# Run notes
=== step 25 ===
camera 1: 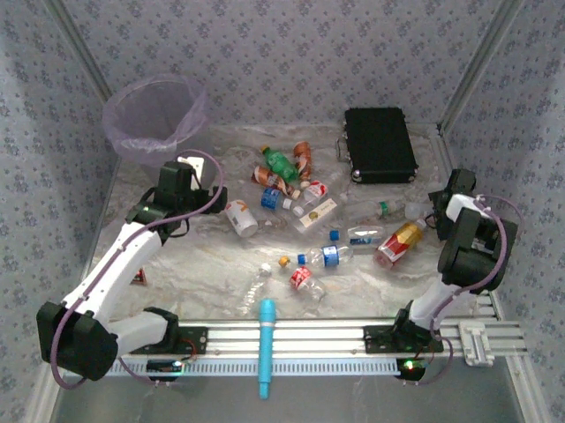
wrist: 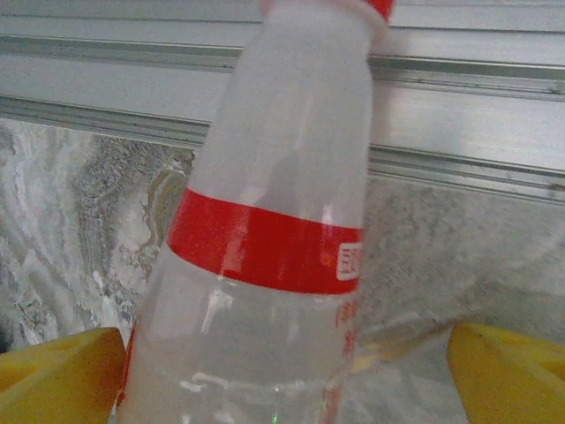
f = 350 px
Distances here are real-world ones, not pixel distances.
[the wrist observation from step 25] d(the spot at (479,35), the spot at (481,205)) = 5.3 cm
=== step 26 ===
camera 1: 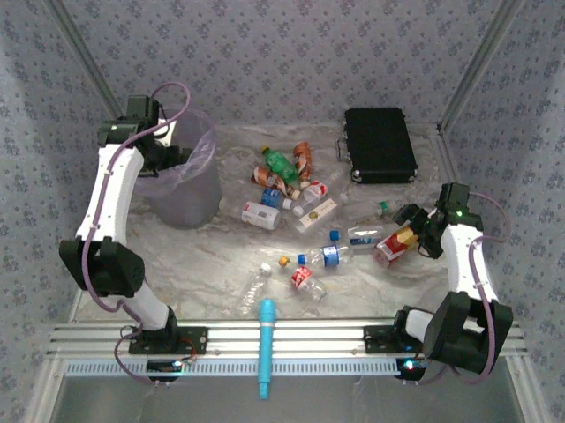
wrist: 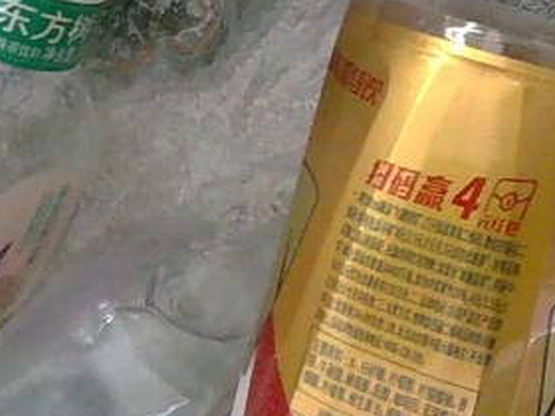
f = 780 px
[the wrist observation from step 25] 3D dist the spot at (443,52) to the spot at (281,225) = 7.6 cm
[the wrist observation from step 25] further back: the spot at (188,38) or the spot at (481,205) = The spot at (188,38)
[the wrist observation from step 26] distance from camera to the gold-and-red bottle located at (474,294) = 11.7 cm
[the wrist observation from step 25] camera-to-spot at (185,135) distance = 12.4 cm
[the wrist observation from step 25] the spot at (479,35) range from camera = 10.3 cm
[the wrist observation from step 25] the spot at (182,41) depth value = 13.0 cm
